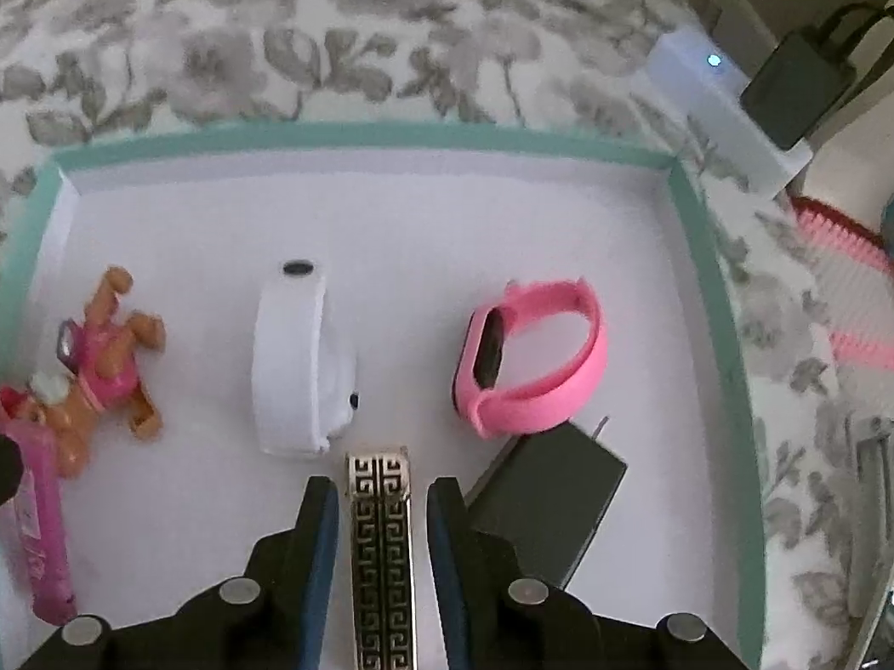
The pink watch measures 5 centimetres across.
